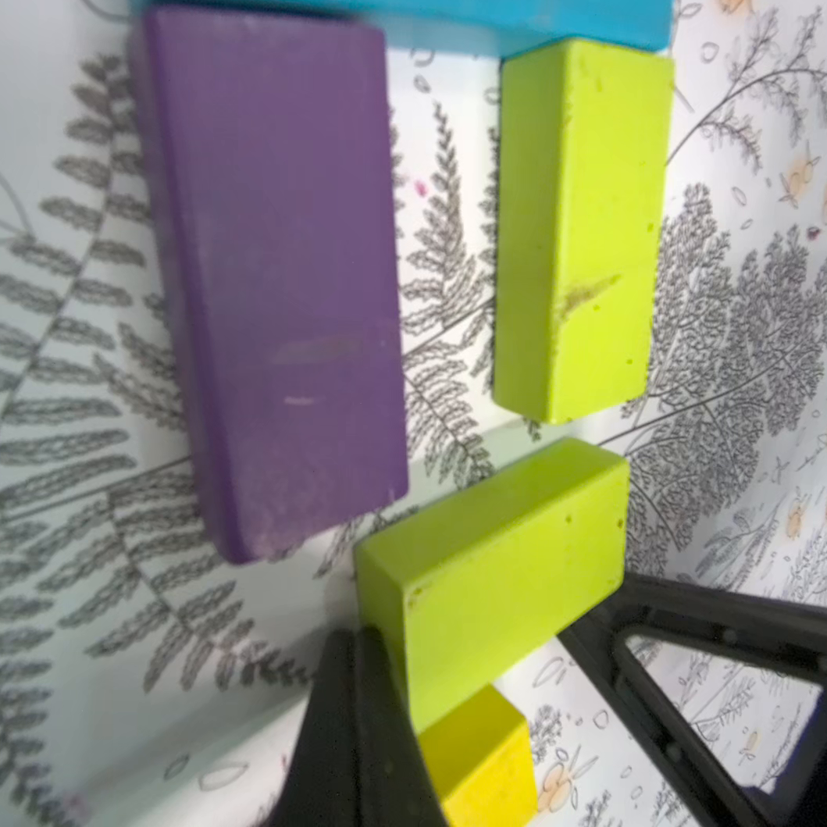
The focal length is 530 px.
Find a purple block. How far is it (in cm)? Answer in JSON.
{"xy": [262, 106], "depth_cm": 5.8}
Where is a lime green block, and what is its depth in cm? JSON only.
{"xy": [585, 96], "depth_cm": 8.4}
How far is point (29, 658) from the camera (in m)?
0.07
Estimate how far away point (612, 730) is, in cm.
16.0
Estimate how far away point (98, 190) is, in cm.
6.4
